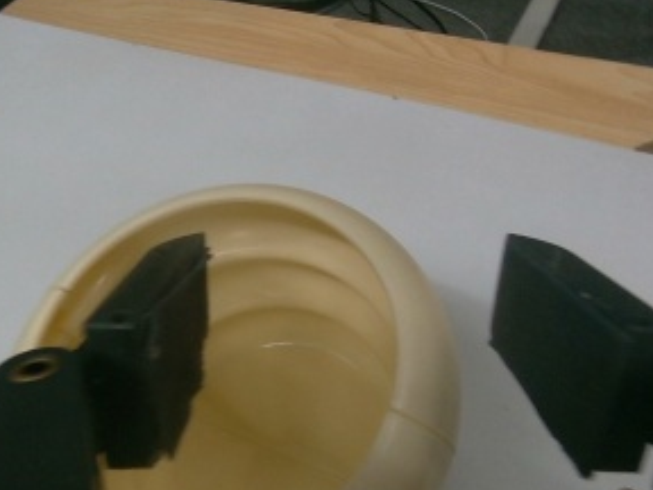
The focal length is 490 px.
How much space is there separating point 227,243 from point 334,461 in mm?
92

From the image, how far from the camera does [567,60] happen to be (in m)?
0.322

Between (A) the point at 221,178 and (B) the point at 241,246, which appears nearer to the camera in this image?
(B) the point at 241,246

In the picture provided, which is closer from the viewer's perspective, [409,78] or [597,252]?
[597,252]

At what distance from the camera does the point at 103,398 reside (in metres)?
0.069

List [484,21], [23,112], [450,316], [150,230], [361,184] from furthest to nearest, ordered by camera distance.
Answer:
[484,21], [23,112], [361,184], [450,316], [150,230]

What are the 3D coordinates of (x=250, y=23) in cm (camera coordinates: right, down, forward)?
(-6.0, -17.4, 38.4)

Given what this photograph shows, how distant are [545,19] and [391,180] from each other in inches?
51.65

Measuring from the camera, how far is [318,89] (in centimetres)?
29.8

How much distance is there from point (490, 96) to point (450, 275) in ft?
0.490

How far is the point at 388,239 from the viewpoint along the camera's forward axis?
0.115m

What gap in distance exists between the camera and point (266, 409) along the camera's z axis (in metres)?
0.182

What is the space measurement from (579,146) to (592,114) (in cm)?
5.5

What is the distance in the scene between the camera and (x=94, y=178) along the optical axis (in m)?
0.273

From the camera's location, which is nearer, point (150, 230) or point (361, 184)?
point (150, 230)

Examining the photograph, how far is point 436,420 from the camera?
94mm

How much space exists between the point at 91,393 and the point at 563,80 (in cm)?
32.7

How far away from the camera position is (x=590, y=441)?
0.242 feet

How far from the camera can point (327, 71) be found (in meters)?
0.341

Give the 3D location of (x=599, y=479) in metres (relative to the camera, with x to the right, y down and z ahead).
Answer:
(0.091, 0.079, 0.168)

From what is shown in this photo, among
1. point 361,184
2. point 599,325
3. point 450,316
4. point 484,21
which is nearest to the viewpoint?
point 599,325

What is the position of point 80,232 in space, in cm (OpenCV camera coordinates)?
(-12.8, -0.7, 25.1)
